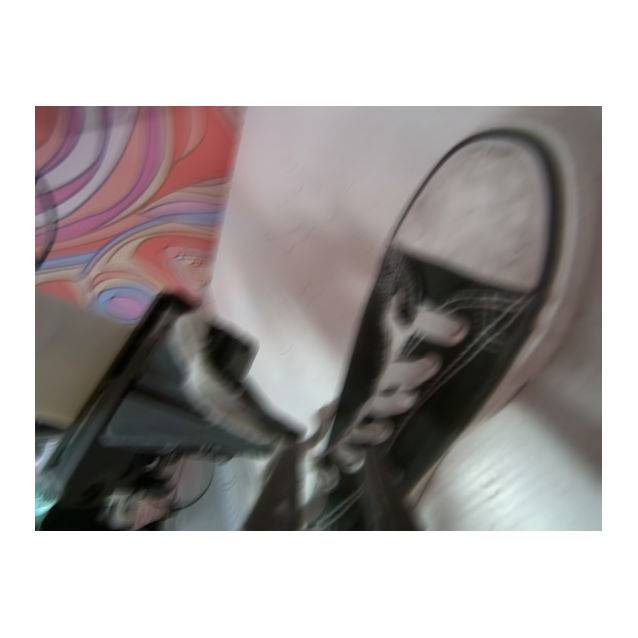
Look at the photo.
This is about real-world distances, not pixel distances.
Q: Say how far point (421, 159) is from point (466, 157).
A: About 0.067 metres.
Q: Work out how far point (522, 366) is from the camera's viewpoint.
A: 0.088 metres, roughly.
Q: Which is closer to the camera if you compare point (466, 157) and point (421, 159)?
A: The closer one is point (466, 157).
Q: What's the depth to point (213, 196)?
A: Close to 0.576 metres.
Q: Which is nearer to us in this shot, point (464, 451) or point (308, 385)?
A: Going with point (464, 451).
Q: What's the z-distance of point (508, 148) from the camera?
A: Estimated at 0.084 metres.
